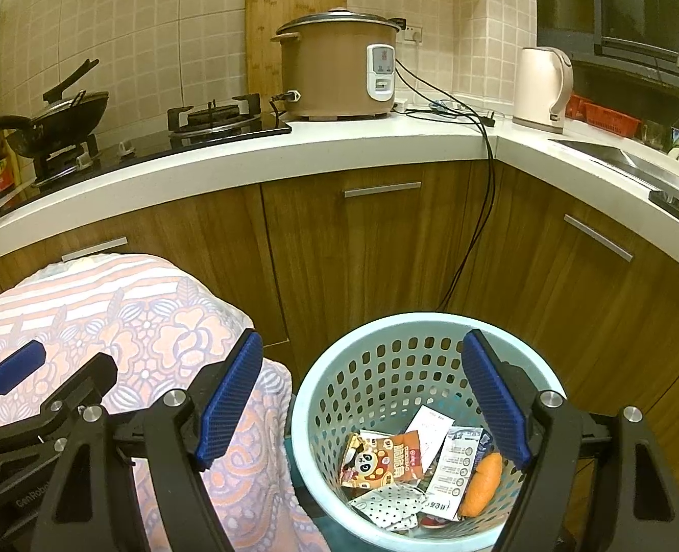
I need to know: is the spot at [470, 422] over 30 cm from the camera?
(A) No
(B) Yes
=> B
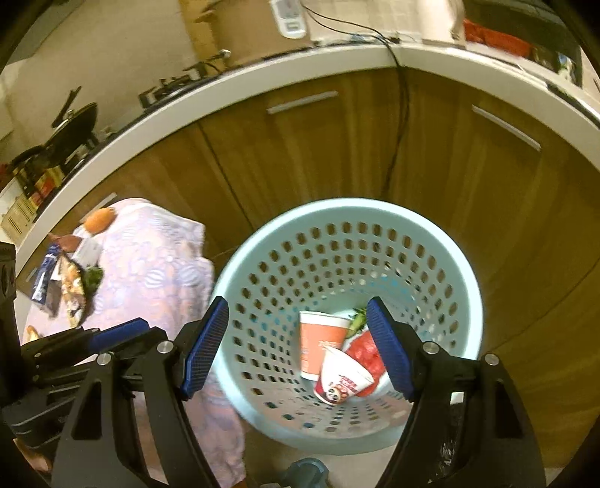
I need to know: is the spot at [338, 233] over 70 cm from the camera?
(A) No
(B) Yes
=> A
